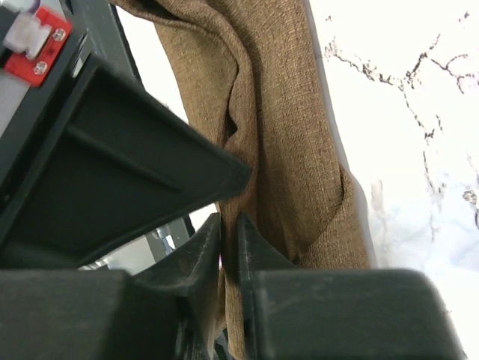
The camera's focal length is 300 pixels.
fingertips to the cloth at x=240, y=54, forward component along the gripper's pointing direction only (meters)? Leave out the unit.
0.044

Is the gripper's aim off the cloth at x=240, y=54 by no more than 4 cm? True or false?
False.

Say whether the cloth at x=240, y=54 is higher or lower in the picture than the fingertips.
Higher.

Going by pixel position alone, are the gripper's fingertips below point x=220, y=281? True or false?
False.

